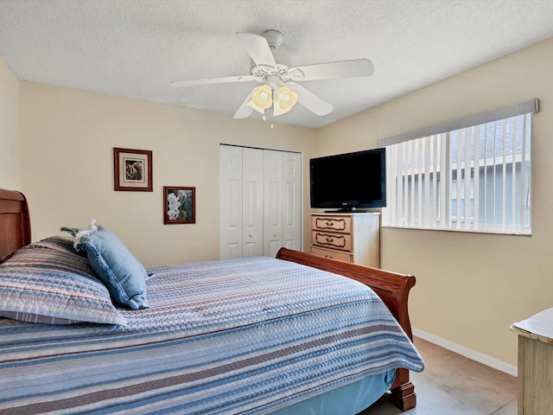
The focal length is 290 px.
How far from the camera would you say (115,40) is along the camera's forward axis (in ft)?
6.61

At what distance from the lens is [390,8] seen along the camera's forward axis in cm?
168

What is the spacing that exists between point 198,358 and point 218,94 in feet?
8.50

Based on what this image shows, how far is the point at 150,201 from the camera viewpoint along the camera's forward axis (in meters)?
3.20

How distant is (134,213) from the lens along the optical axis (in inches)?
123

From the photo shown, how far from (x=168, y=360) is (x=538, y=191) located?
103 inches

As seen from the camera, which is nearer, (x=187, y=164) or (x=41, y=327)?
(x=41, y=327)

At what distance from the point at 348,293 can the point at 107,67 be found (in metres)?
2.61

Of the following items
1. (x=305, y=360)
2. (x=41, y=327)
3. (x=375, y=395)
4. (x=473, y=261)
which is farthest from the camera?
(x=473, y=261)

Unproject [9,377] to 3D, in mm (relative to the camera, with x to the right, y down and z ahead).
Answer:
(-842, 536, 901)

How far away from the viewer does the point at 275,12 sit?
171cm

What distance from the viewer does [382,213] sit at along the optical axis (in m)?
3.35

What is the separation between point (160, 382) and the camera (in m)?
1.10

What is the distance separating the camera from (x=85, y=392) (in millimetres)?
982

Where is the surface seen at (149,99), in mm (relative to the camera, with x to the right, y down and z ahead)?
(-1396, -1187, 3148)

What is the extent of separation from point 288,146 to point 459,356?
3081mm

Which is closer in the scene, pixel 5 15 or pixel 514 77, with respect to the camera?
pixel 5 15

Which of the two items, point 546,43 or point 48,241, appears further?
point 546,43

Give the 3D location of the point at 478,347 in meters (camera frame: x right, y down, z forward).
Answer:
(1.71, 1.18, 2.42)

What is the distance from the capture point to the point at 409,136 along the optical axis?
298 cm

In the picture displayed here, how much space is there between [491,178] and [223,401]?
2.55 meters

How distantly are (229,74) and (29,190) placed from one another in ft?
7.05

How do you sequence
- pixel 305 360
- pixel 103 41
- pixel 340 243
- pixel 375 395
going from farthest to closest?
pixel 340 243, pixel 103 41, pixel 375 395, pixel 305 360
